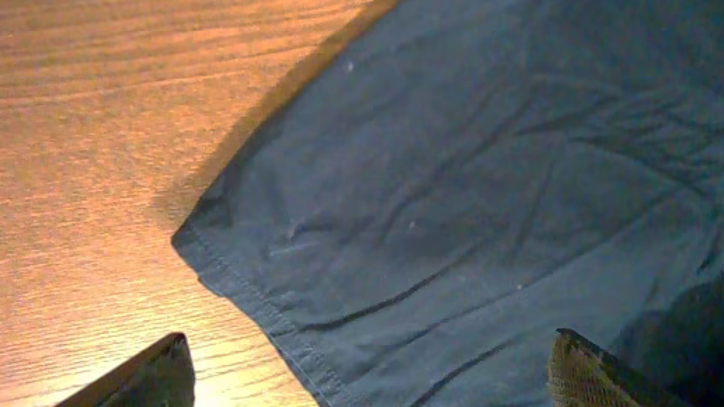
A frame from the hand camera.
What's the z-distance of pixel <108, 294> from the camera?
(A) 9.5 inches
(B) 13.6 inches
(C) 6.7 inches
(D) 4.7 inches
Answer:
(A) 9.5 inches
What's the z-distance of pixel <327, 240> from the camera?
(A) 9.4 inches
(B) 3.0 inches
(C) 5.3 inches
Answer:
(A) 9.4 inches
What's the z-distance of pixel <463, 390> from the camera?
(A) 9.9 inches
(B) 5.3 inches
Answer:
(A) 9.9 inches
